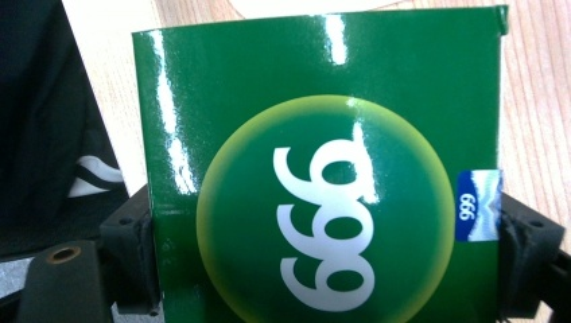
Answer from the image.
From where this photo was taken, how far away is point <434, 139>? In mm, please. 63 millimetres
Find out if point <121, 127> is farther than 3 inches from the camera yes
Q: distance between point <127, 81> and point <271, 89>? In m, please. 0.100 metres
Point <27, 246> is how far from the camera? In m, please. 0.265 metres
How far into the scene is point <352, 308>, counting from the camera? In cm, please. 6.7 centimetres
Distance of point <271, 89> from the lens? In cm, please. 6.3 centimetres
